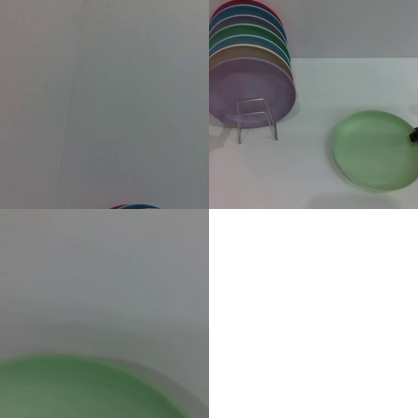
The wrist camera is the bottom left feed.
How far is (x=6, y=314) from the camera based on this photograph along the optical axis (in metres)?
0.299

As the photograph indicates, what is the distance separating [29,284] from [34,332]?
0.033m

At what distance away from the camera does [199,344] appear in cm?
26.0

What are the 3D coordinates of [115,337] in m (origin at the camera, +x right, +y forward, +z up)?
(0.007, 0.275, -0.015)

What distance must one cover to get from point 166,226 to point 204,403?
11.4cm

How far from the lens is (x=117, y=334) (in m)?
0.275

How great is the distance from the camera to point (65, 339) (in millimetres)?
284

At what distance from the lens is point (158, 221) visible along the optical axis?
0.285 m

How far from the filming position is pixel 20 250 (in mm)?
307

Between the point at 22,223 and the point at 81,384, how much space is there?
12.2 cm

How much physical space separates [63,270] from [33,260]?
0.022 meters

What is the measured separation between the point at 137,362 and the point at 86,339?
0.036 m

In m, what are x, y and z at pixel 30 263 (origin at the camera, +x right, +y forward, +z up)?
(-0.049, 0.303, 0.033)

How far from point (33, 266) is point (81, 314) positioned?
0.049m

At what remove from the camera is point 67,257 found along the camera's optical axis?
297mm

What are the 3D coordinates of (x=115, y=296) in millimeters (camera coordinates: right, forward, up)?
(7, 281, 11)

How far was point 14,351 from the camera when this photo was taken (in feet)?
0.956

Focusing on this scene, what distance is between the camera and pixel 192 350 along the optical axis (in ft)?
0.855
